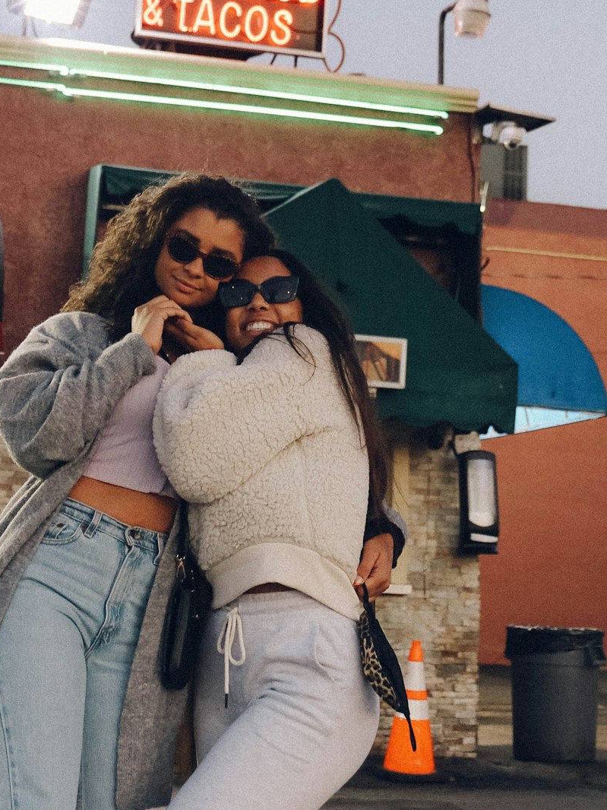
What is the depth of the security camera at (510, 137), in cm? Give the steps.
Endpoints: (490, 135), (525, 135)
True span ≈ 28.1 cm
Span in pixels = 525 − 490 = 35 px
Focal length ≈ 1290 px
Distance = focal length × true span ÷ span in pixels = 1290 × 28.1 ÷ 35 = 1035.7 cm
